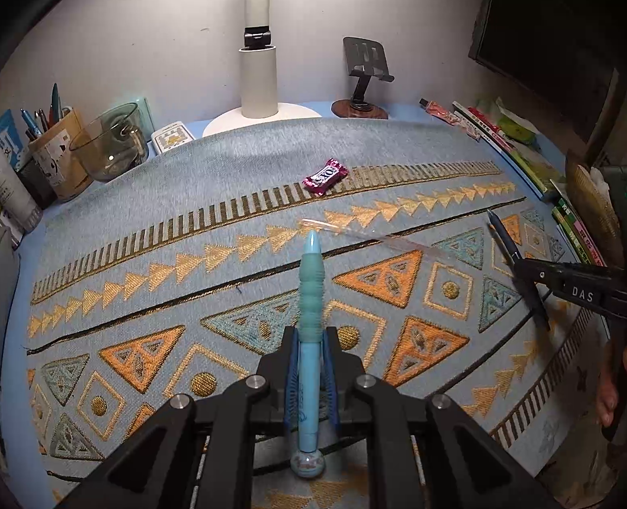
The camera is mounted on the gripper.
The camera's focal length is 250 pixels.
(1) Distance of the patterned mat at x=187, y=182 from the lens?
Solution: The depth is 8.9 inches.
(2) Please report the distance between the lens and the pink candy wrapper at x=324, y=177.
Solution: 8.8 inches from the camera.
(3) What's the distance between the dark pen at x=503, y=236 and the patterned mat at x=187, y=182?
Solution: Straight line: 13.4 inches.
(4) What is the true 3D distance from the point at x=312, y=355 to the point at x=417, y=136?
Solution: Straight line: 13.6 inches.
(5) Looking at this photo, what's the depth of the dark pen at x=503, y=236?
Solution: The dark pen at x=503, y=236 sits about 8.3 inches away.
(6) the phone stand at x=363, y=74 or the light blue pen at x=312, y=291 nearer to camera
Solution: The light blue pen, I think.
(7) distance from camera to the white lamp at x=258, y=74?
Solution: Somewhere near 9.3 inches.
